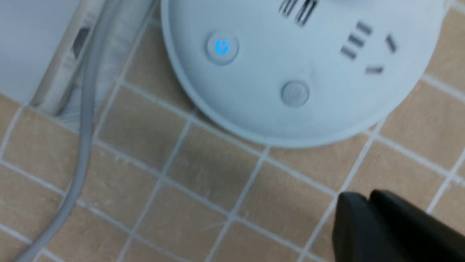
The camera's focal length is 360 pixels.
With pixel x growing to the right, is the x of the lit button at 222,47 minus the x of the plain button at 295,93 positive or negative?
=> Negative.
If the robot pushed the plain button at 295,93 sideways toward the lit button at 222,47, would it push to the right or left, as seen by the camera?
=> Left.
